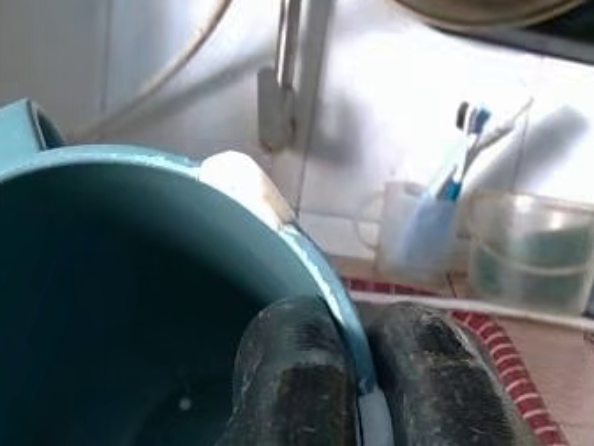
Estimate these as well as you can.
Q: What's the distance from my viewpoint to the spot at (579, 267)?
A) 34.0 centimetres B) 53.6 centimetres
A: B
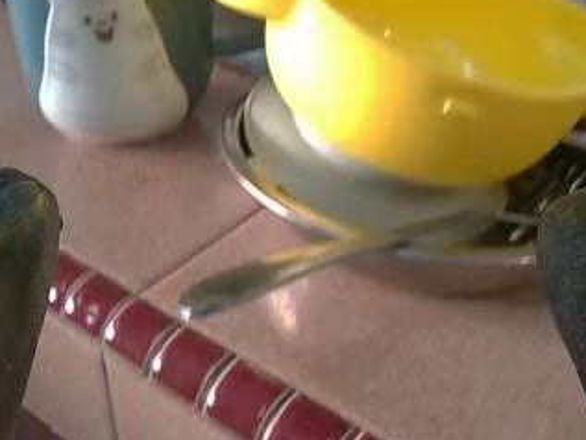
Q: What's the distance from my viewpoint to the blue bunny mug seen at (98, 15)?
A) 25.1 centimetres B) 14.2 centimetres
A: A
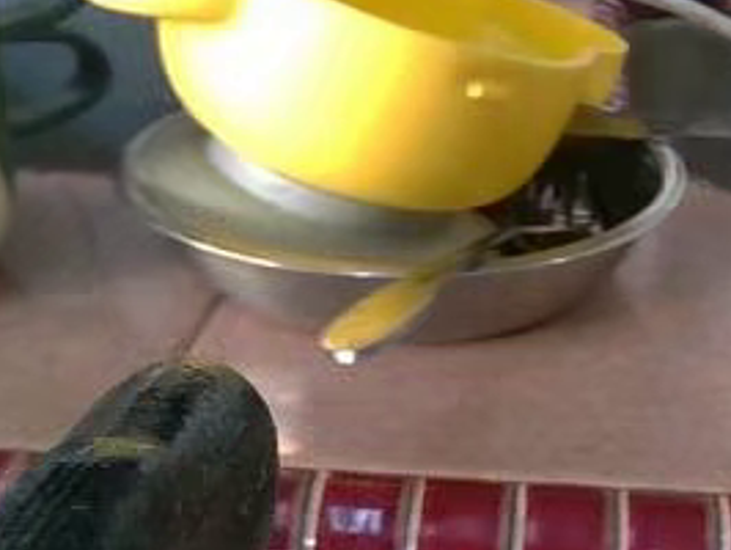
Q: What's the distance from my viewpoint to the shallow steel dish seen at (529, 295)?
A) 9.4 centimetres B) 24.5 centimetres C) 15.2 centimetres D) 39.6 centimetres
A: B
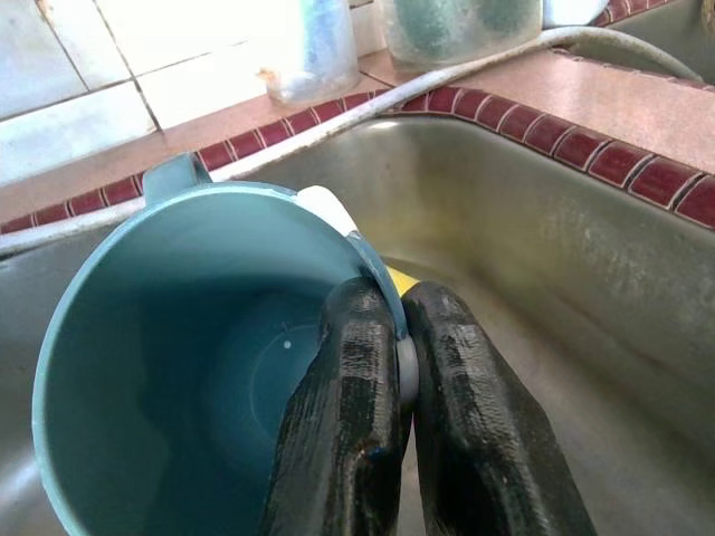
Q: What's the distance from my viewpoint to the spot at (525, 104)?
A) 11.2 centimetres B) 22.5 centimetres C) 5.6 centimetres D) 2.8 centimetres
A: B
